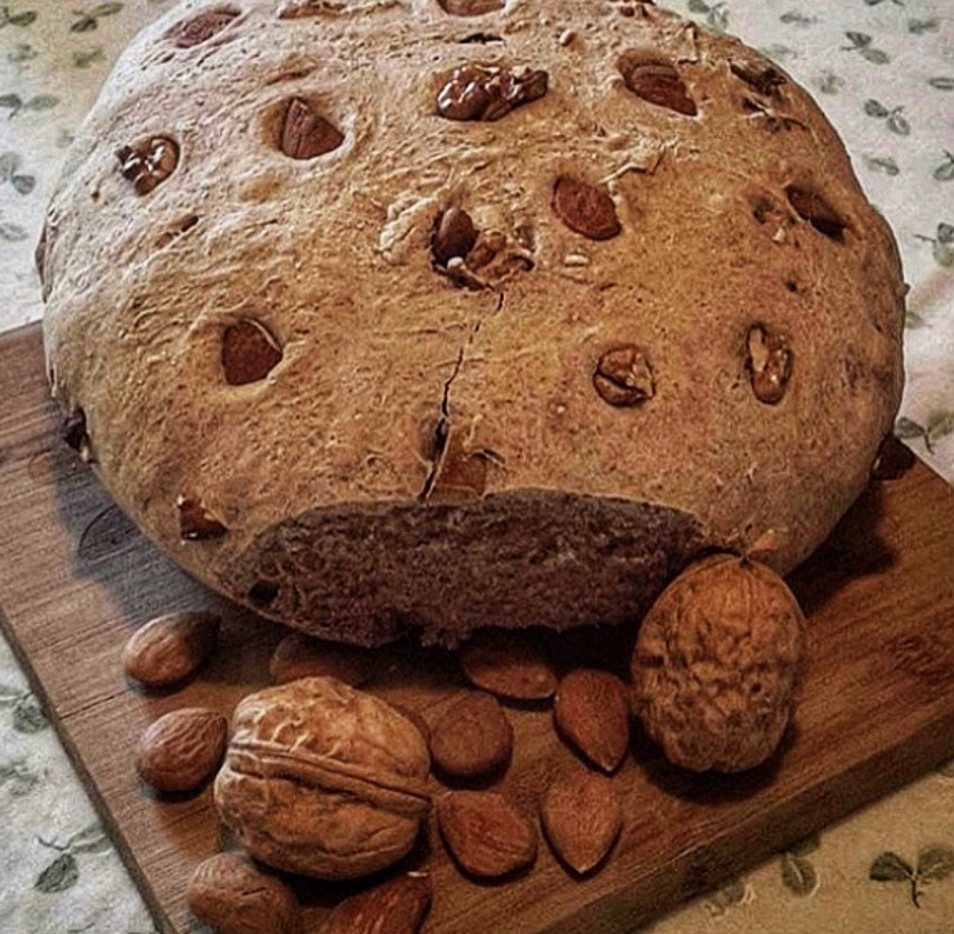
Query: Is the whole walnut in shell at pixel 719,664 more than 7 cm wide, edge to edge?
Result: No
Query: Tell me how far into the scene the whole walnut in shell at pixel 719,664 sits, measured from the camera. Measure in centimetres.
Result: 48
